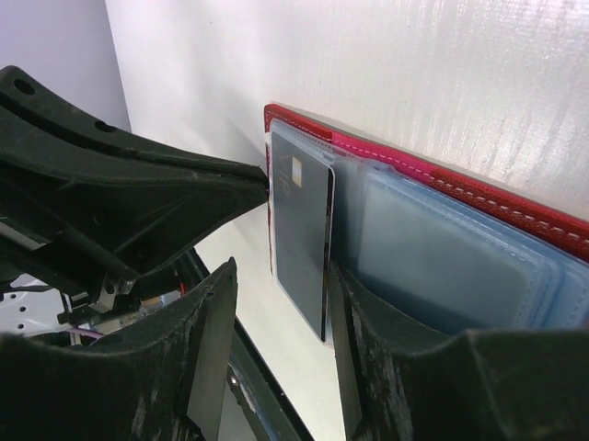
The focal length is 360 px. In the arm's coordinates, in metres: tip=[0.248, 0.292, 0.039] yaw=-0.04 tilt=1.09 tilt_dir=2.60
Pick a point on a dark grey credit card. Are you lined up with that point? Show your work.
Dark grey credit card: at (301, 178)
Going straight down, the gripper lands at: (312, 260)
Error right in the picture ≈ -0.007 m
Error up in the picture ≈ 0.035 m
Picture right, in the arm's axes = (cos(yaw), sin(yaw)) = (cos(-0.04), sin(-0.04)) = (0.999, -0.040)
Picture up, in the arm's axes = (-sin(yaw), cos(yaw)) = (0.040, 0.999)
Move = error right * picture right + error up * picture up = -0.007 * (0.999, -0.040) + 0.035 * (0.040, 0.999) = (-0.006, 0.035) m
Goal = tip + move = (0.248, 0.292) + (-0.006, 0.035) = (0.242, 0.327) m
Length of the move = sqrt((-0.006)^2 + 0.035^2) = 0.036 m
Lined up (within 0.02 m)? 0.036 >= 0.02, so no
